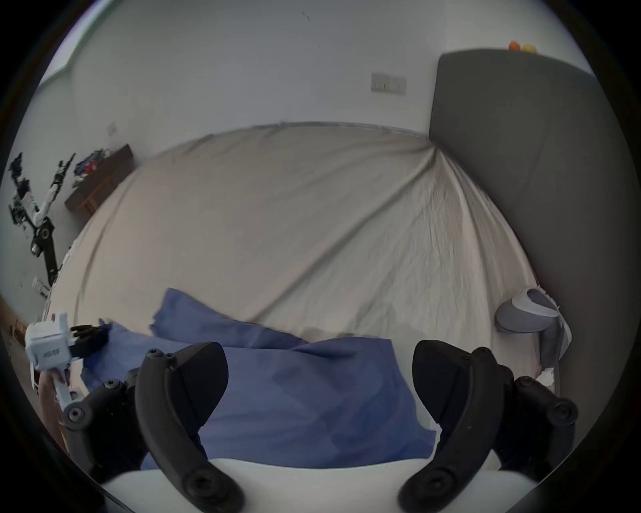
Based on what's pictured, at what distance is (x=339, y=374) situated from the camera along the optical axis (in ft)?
0.61

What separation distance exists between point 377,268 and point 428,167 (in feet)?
1.35

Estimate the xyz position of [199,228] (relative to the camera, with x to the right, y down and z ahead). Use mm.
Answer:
(-262, -60, 355)

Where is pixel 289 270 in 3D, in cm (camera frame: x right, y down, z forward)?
(-4.6, 2.0, 27.9)

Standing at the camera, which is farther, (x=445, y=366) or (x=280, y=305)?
(x=280, y=305)

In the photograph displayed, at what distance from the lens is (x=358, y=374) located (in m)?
0.18

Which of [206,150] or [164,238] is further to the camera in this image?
[206,150]

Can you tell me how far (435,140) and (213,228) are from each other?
927 millimetres

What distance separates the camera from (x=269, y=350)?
0.20 meters

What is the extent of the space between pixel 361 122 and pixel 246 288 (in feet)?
3.04

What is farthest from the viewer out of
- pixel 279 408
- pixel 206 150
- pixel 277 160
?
pixel 206 150

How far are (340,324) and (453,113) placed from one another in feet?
3.01

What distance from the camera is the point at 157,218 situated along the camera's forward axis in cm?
40.5

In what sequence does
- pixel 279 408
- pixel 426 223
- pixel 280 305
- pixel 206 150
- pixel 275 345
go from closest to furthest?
pixel 279 408 < pixel 275 345 < pixel 280 305 < pixel 426 223 < pixel 206 150

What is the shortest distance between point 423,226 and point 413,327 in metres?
0.19

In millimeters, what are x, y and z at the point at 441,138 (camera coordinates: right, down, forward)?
(576, -567, 668)

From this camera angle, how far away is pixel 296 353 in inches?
7.72

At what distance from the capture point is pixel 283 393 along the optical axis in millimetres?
168

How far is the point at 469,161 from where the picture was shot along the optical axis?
479 millimetres

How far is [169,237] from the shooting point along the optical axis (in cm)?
34.9

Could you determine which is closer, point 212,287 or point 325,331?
point 325,331

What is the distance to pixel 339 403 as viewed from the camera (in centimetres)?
16.2

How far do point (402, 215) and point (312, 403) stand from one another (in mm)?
338
